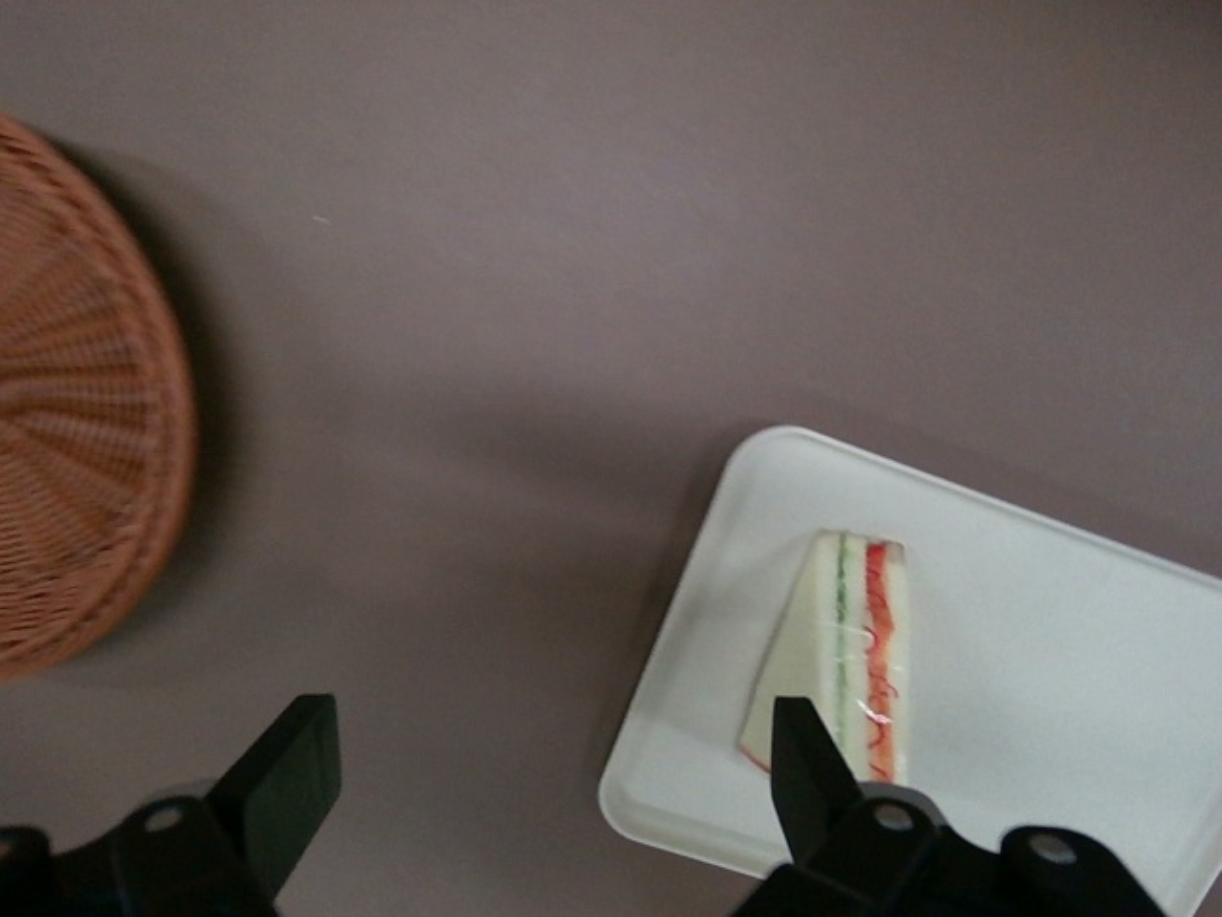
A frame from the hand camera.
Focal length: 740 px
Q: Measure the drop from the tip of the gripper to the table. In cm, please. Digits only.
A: 24.5
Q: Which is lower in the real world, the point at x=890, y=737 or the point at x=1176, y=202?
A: point at x=1176, y=202
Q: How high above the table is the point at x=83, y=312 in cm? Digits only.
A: 1.5
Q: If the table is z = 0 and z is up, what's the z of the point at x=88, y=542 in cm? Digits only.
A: 1.5
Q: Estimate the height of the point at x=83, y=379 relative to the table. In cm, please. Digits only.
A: 1.5
